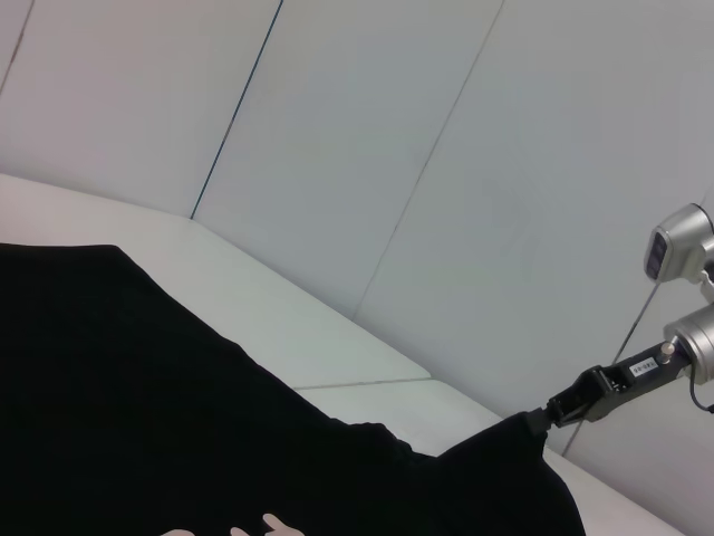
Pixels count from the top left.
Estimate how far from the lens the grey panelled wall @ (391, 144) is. 110.1 cm.
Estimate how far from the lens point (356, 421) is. 71.1 cm.
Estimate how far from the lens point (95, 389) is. 51.5 cm.
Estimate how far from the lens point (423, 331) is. 106.7 cm.
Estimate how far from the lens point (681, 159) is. 90.1 cm.
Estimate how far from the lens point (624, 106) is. 93.6 cm.
